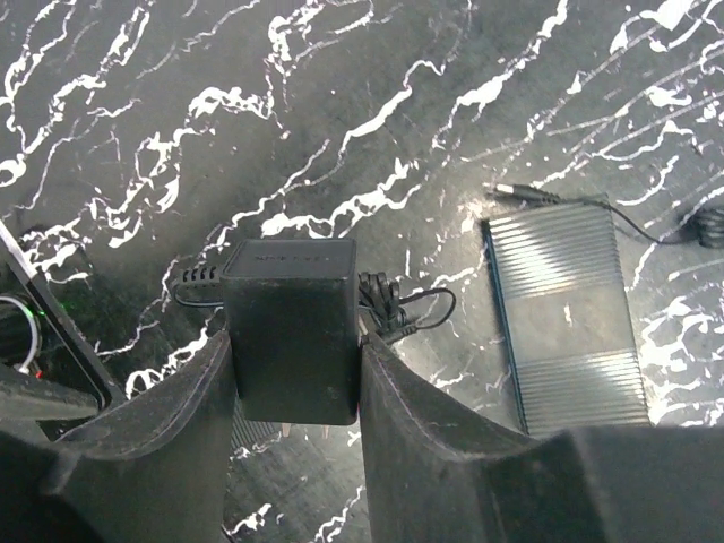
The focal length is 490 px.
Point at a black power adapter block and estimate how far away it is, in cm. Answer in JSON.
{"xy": [287, 279], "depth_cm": 12.1}
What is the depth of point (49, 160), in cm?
40.5
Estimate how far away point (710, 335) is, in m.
0.284
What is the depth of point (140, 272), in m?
0.386
